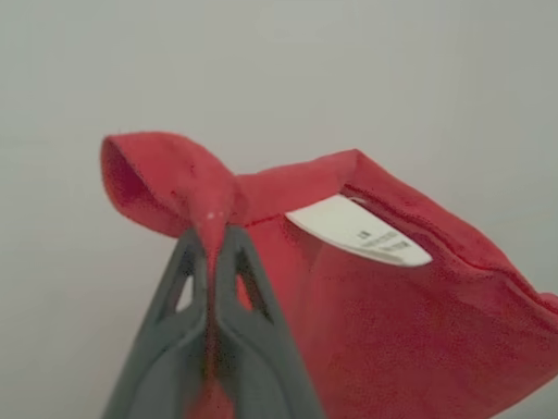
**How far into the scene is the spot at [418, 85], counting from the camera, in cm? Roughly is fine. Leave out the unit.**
38

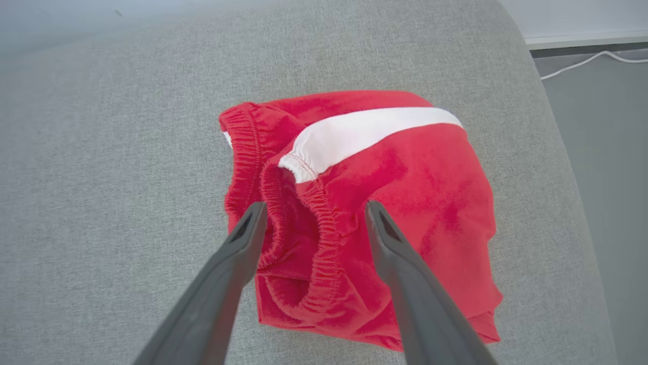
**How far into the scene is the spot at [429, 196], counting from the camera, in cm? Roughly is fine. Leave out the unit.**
15

